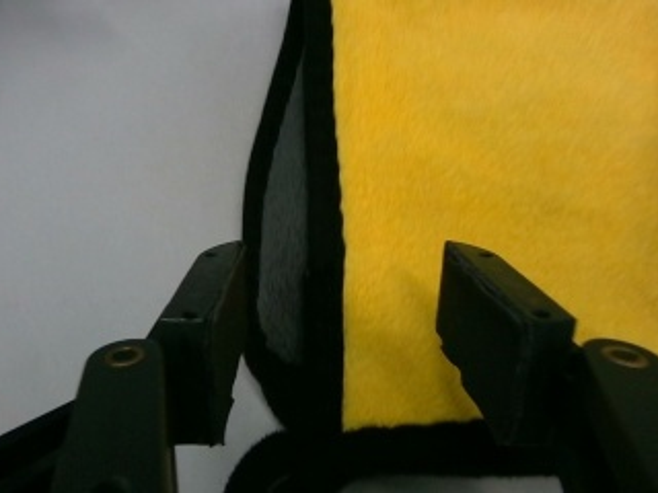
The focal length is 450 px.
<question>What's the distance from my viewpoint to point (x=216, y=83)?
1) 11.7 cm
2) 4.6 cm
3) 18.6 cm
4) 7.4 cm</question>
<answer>3</answer>
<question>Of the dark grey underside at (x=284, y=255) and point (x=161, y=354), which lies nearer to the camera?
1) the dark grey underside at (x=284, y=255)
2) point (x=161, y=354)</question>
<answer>2</answer>
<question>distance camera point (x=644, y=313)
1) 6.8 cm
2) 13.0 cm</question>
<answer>2</answer>
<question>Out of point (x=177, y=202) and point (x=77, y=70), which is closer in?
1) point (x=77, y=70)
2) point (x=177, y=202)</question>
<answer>2</answer>
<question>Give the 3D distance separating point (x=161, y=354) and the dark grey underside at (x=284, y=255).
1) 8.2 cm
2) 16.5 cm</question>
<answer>1</answer>
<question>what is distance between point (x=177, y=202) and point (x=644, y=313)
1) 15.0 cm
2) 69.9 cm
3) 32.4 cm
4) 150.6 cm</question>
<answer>1</answer>
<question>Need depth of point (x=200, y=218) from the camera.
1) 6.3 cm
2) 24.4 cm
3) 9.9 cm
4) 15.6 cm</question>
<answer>4</answer>
